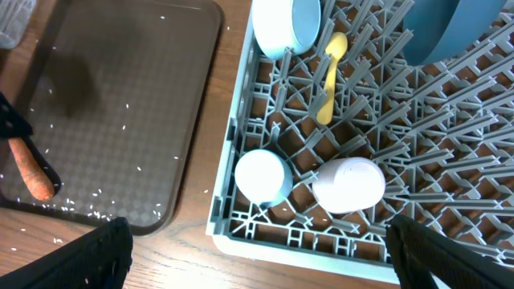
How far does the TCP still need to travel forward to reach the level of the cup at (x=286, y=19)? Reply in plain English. In the pointing direction, the distance still to close between the jaws and the cup at (x=286, y=19) is 295 mm.
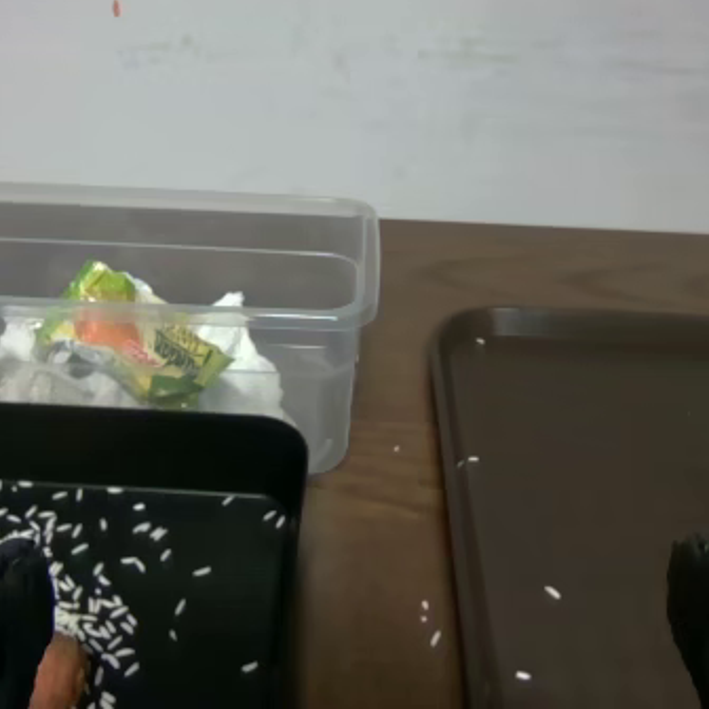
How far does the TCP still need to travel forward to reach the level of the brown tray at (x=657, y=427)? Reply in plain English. In the pointing direction, the distance still to close between the jaws and the brown tray at (x=657, y=427) is 245 mm.
